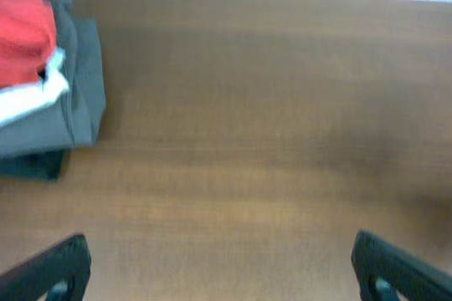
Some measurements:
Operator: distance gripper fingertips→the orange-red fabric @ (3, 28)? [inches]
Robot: The orange-red fabric @ (3, 28) sits 12.3 in from the gripper's fingertips.
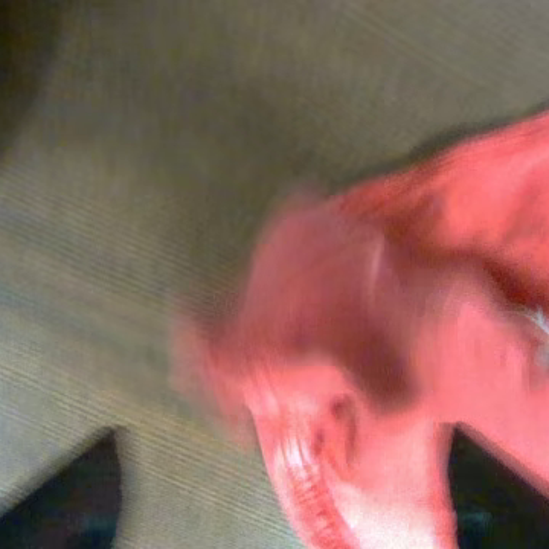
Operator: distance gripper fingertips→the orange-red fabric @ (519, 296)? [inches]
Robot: The orange-red fabric @ (519, 296) sits 5.5 in from the gripper's fingertips.
